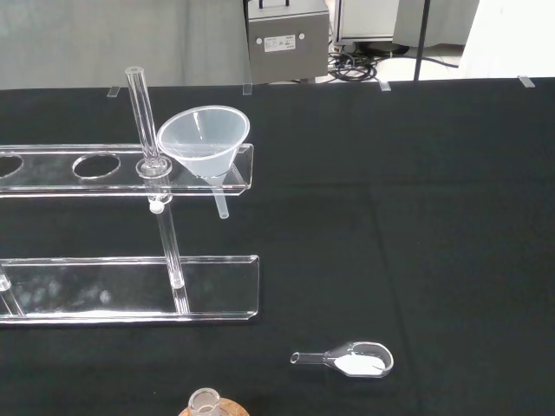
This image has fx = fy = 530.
How far into the scene is the spot at pixel (455, 204), counting from the camera?
A: 77.1 cm B: 17.2 cm C: 36.4 cm D: 163.3 cm
-> A: 77.1 cm
So how far away from us is the spot at pixel (150, 216) in this picture?
A: 41.5 cm B: 75.2 cm
-> B: 75.2 cm
Estimate how far from the lens the spot at pixel (99, 183) is.
A: 89.3 cm B: 50.8 cm
-> B: 50.8 cm
For this image, determine the depth of the spot at pixel (209, 91).
A: 208.1 cm B: 417.7 cm C: 103.7 cm D: 838.5 cm
-> C: 103.7 cm
For this image, determine the depth of the spot at pixel (83, 258).
A: 33.3 cm B: 16.1 cm C: 7.8 cm D: 68.8 cm
-> D: 68.8 cm
